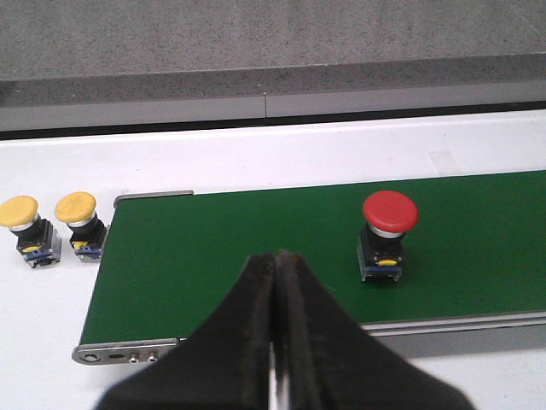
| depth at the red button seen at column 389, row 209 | 31 cm |
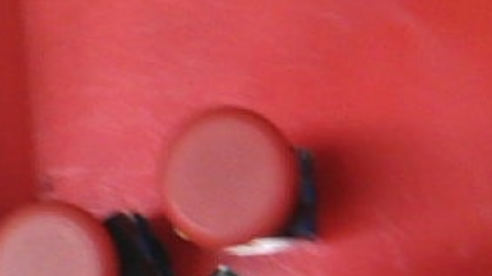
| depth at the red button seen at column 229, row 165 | 23 cm |
